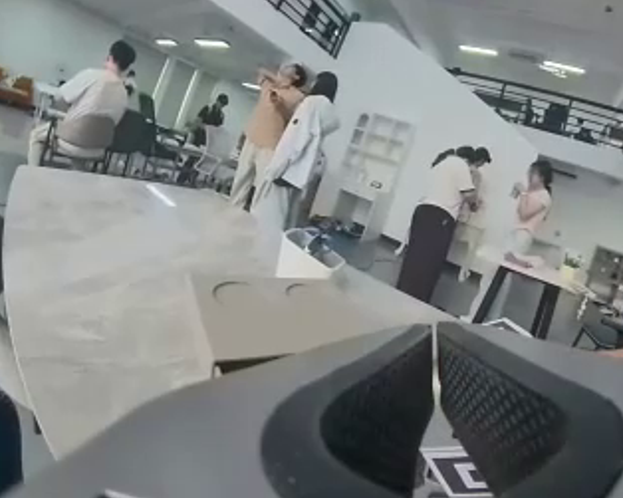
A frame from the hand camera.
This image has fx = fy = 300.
1. I want the one farther from the camera, the box seen at <284, 308> or point <387, 32>.
point <387, 32>
2. the camera and point <415, 112> more than 30 feet apart? (Y/N)
N
3. Give me the range from the camera to point <350, 125>. Report lengths in feet. Roughly is fine. Just the number.
16
4. I want the one farther from the camera, point <439, 125> or point <252, 306>.
point <439, 125>
5. Length of the straight line joining point <362, 38> and the box seen at <284, 308> (feet)? Roughly is fine. Just the number.
19
6. Please report the distance between the lens and point <362, 38>. Report lengths in feet. Roughly is fine. Just the number.
15
7. At what distance from the camera does point <620, 213> appear (feet)? Roughly is fine. Just the number.
13
8. Can you estimate how far point <387, 32> is from point <620, 213> (feet)? Roughly is fine. Just the number.
21
